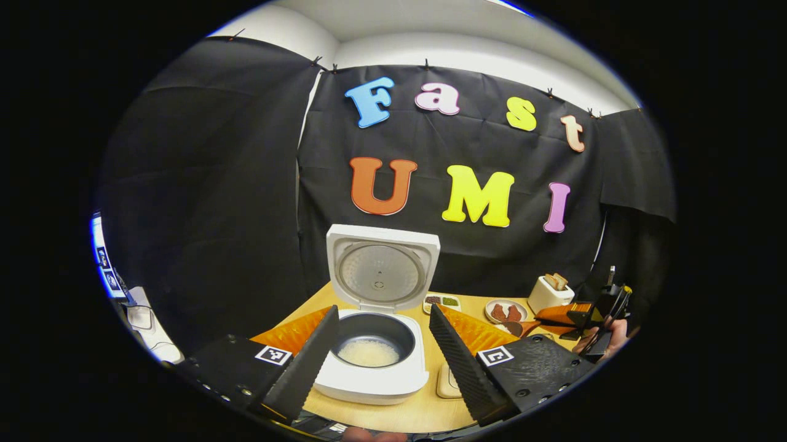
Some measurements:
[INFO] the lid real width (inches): 8.7
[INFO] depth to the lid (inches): 15.3
